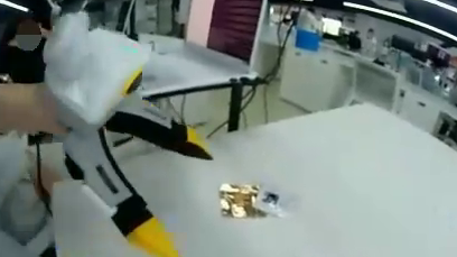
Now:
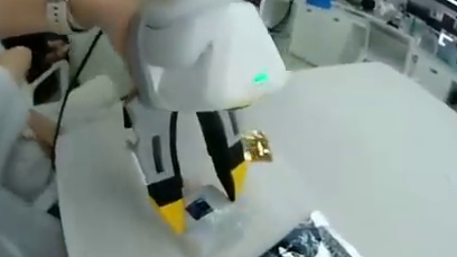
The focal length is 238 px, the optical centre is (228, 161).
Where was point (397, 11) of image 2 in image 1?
[382, 47]
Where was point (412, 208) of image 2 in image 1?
[404, 247]
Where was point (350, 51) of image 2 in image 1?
[338, 93]
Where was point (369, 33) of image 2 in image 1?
[356, 73]
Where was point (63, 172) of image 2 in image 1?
[60, 214]
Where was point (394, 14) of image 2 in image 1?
[380, 50]
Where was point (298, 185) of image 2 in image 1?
[290, 236]
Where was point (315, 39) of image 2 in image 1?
[304, 83]
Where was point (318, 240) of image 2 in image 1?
out of view
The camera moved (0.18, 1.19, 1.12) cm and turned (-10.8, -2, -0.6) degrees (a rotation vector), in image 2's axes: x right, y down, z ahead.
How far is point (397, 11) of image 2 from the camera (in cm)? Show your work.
Match in image 1: (382, 47)
Lens distortion: too large to triangulate
Depth ≈ 293.4 cm
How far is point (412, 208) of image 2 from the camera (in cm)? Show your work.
Match in image 1: (404, 247)
Lens distortion: too large to triangulate
Depth ≈ 27.0 cm
